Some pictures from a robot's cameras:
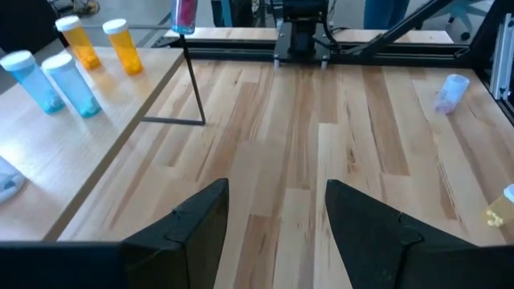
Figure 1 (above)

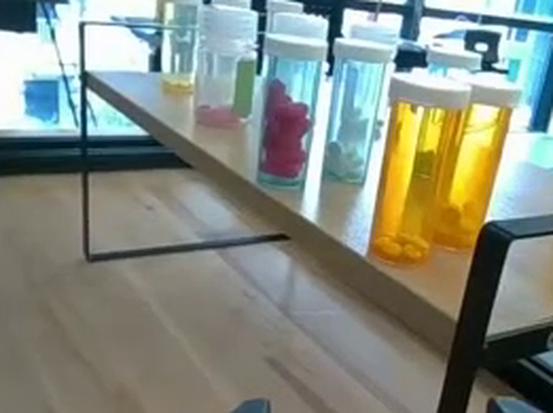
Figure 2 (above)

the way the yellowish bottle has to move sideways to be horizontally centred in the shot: left.
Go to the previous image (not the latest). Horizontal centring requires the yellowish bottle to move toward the right.
